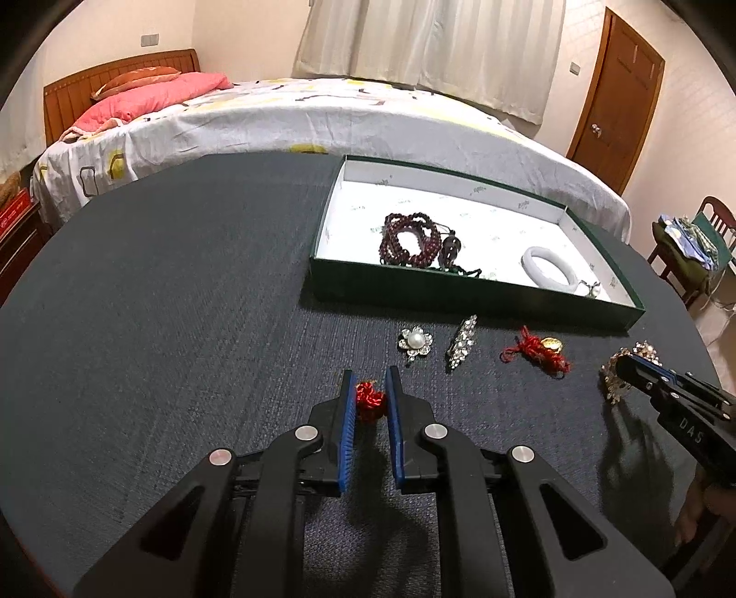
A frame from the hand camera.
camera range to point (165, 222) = 23.8 centimetres.
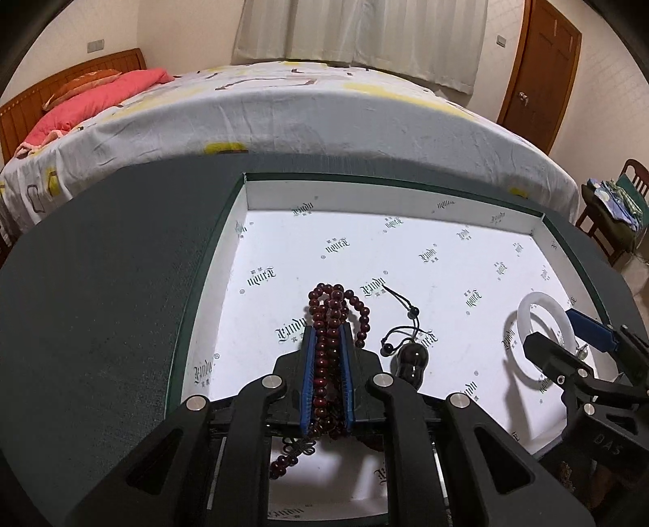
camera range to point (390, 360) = 12.6 centimetres.
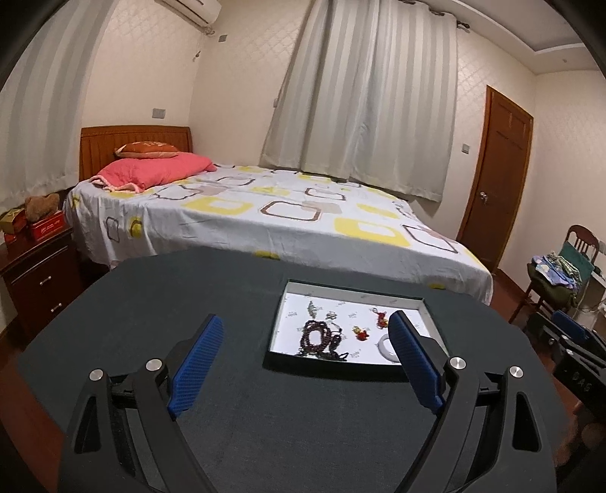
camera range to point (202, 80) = 166.3 centimetres.
